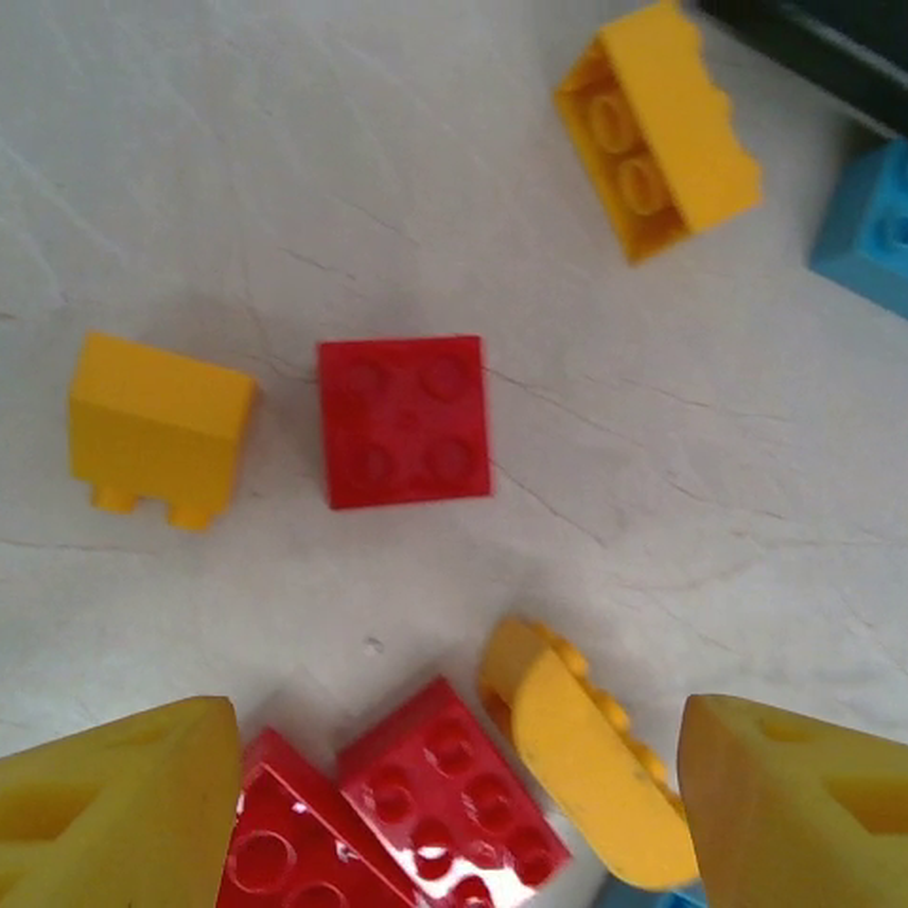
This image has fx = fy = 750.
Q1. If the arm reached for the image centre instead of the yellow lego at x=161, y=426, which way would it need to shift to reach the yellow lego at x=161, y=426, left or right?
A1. left

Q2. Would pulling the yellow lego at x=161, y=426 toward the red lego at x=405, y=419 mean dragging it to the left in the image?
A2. no

